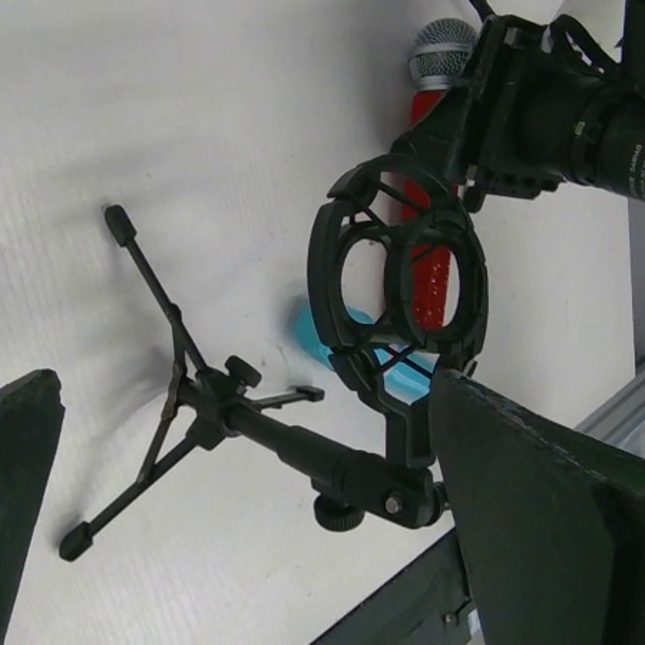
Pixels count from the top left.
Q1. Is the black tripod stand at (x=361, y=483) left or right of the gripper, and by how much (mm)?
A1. right 42

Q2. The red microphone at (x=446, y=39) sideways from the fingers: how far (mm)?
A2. right 140

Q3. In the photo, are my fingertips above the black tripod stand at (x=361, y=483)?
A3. yes

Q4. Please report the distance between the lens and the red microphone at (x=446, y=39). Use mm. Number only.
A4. 454

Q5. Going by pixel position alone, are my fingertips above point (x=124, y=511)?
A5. yes

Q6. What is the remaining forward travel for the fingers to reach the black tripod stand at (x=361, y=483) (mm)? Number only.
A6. 20

